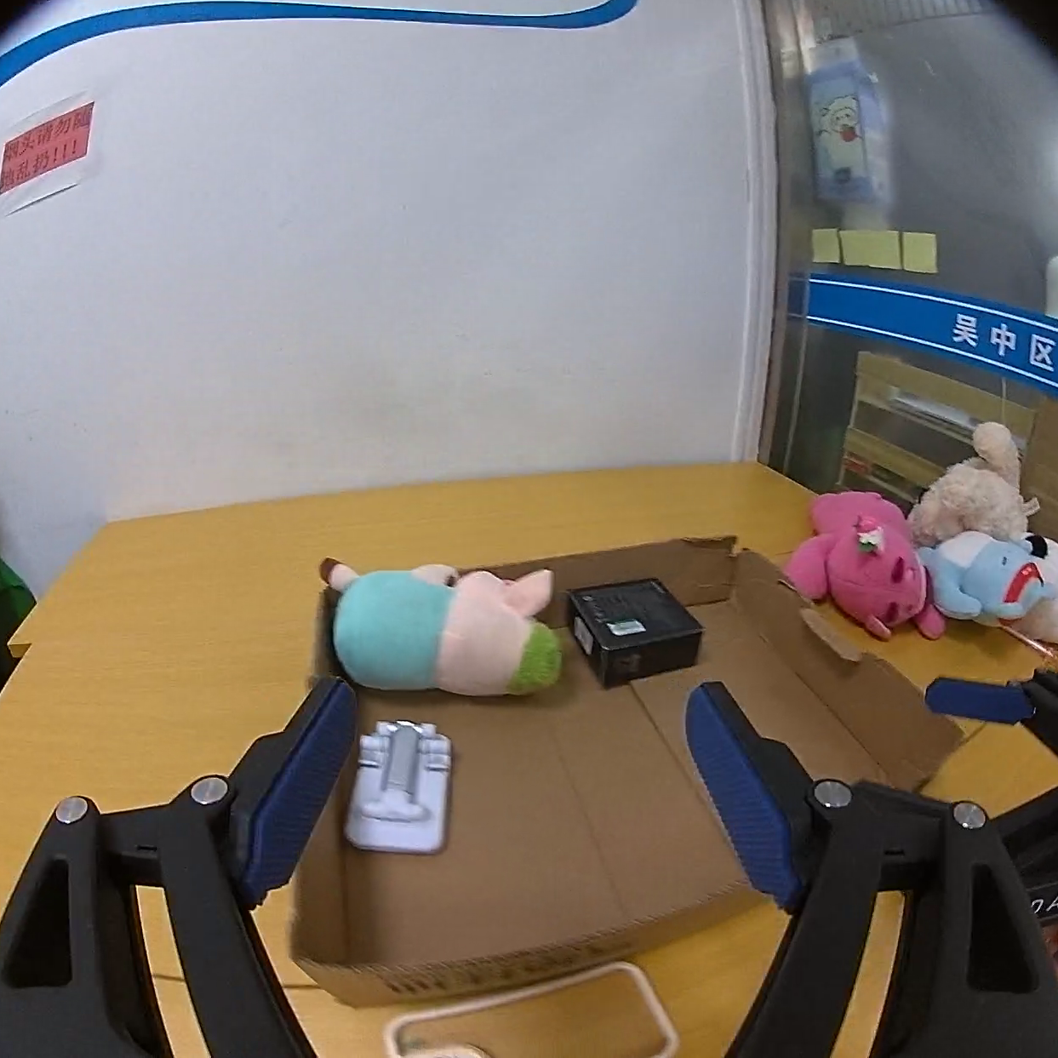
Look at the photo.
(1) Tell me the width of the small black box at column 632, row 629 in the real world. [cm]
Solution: Somewhere near 11.0 centimetres.
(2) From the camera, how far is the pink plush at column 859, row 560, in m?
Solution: Around 0.504 metres.
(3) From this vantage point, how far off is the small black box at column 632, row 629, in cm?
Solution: That's 45.2 centimetres.
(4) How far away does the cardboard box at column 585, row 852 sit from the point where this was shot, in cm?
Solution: 30.0 centimetres or so.
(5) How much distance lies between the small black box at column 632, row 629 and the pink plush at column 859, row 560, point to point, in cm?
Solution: ~29.4 centimetres
